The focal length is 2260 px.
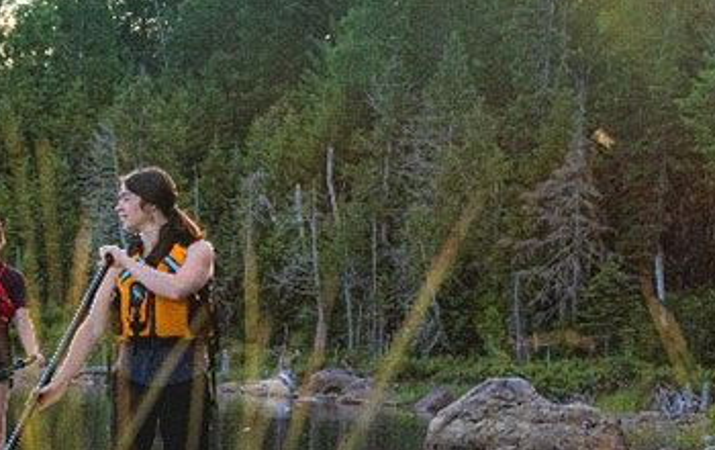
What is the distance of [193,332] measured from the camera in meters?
12.5

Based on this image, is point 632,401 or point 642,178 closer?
point 632,401

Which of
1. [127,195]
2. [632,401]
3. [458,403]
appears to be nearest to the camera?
[127,195]

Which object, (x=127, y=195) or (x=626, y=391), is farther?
(x=626, y=391)

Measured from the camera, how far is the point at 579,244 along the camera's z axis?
6590 cm

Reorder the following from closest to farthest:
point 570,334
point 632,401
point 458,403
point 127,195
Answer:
point 127,195 → point 458,403 → point 632,401 → point 570,334

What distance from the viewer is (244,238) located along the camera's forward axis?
2981 inches

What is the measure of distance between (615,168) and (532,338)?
24.9 feet

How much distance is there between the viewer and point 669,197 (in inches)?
2786

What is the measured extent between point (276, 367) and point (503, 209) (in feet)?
29.0

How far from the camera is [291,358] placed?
68294 millimetres

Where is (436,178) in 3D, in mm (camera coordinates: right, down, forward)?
(2440, -1428, 70130)

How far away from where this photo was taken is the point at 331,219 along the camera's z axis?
2976 inches

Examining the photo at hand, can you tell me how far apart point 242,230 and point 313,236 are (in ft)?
18.2

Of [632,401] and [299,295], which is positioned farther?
[299,295]

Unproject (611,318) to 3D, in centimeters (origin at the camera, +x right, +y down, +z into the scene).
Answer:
(728, 266, 6492)

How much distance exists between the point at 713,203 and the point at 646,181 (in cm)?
243

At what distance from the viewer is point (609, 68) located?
261ft

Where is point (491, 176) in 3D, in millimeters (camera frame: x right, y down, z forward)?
(4129, -1484, 69795)

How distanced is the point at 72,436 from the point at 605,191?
40.6 metres

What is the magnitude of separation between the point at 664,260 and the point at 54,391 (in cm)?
5931

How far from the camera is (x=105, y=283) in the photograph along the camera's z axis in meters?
12.7

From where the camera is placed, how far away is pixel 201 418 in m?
12.6
